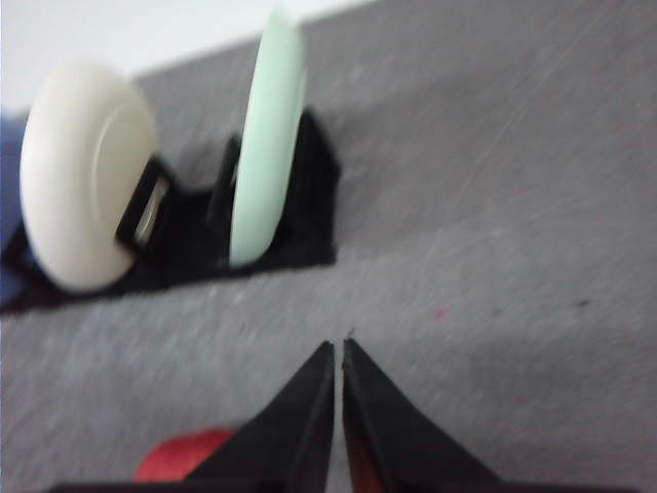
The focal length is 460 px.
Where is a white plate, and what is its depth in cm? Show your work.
Pixel: (89, 143)
Endpoints: (60, 285), (106, 70)
Span in pixels = √((106 − 60)² + (285 − 70)²) = 220 px
Real span ≈ 17.0 cm
Depth = focal length × real span / span in pixels = 460 × 17.0 / 220 = 35.5 cm
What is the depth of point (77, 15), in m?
0.715
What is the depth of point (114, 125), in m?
0.368
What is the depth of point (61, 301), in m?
0.459
